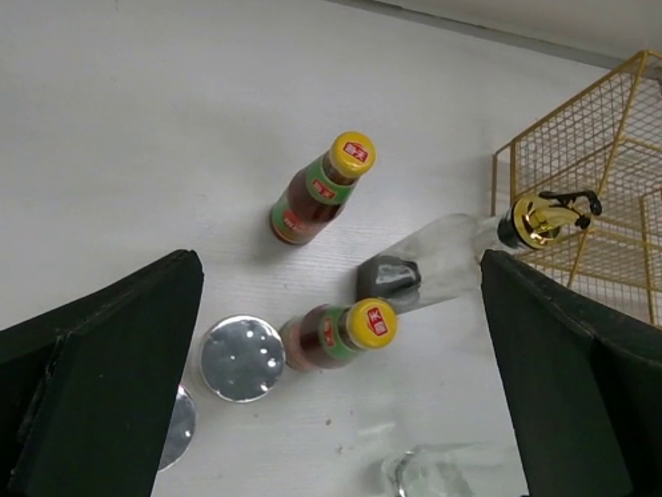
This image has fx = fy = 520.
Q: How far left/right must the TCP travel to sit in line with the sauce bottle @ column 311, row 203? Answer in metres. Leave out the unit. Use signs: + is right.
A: -0.035
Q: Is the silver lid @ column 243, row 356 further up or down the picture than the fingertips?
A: down
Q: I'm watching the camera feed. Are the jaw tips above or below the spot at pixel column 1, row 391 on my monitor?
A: above
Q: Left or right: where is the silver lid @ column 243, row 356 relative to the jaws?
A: left
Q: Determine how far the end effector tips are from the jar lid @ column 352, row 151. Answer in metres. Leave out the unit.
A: 0.236
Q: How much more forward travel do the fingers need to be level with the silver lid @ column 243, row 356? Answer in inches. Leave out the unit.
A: 2.3
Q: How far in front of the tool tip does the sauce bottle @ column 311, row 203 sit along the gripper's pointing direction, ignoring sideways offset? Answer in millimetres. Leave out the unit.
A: 194
